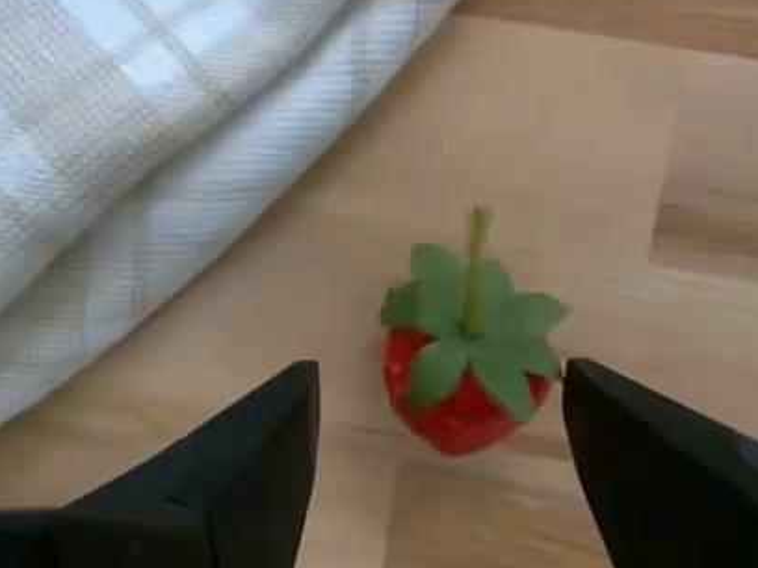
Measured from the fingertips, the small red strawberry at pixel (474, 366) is 0.7 centimeters away.
